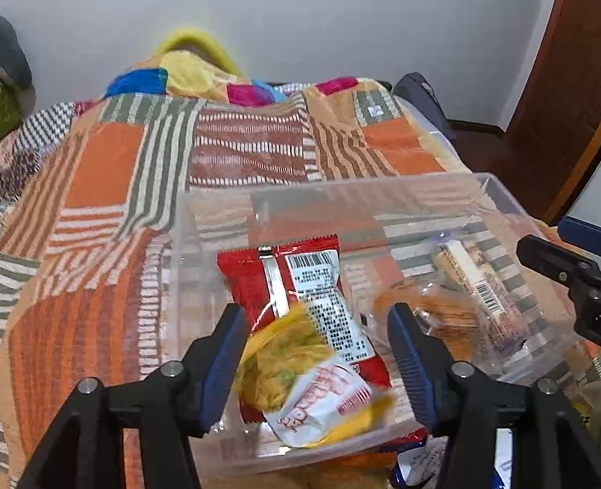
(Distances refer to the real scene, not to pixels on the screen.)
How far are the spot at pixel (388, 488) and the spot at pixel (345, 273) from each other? 16.1 cm
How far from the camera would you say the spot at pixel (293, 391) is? 14.4 cm
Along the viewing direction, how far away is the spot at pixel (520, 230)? 19.5 cm
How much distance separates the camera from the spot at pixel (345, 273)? 23.8 cm
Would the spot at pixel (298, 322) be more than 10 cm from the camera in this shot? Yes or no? yes
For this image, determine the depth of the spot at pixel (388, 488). 11.9 cm
